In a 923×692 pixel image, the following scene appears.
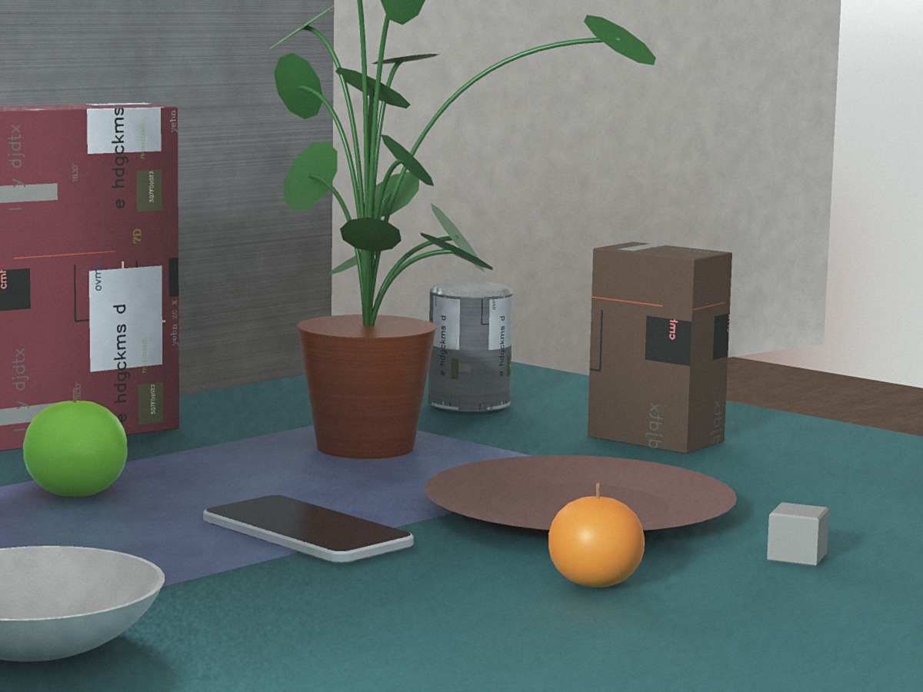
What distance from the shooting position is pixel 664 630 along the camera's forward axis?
1.234 m

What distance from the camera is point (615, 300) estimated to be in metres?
1.718

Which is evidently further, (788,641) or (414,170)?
(414,170)

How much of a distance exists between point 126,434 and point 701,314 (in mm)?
485

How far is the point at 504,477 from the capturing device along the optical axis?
1.565 meters

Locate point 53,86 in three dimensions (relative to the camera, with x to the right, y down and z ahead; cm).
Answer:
(-38.7, -24.6, 196.5)

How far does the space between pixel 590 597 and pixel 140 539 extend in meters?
0.320

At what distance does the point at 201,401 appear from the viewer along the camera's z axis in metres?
1.865

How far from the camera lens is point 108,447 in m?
1.495

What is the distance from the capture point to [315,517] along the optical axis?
1.442 m

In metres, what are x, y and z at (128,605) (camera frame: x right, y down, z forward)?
(-0.183, 0.143, 1.143)

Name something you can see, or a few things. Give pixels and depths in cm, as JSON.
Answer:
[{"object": "cube", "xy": [798, 533], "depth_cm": 137.5}, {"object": "can", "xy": [471, 347], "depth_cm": 181.6}]

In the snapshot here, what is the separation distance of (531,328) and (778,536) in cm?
478.3

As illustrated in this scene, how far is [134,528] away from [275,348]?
0.797m

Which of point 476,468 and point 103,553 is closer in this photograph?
point 103,553

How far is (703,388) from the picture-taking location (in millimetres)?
1704

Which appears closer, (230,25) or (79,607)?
(79,607)

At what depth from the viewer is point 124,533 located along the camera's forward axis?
1.424m
